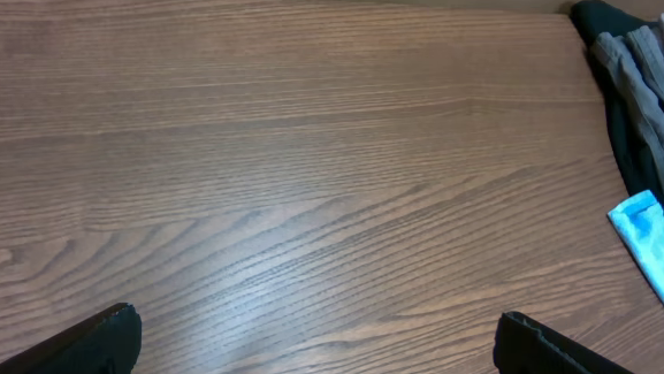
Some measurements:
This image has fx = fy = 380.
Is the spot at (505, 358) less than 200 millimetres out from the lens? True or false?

True

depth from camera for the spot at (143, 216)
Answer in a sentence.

In camera coordinates, the spot at (143, 216) has a depth of 301 millimetres.

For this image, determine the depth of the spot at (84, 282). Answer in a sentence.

From the viewpoint of this photo, the spot at (84, 282) is 270 millimetres away.

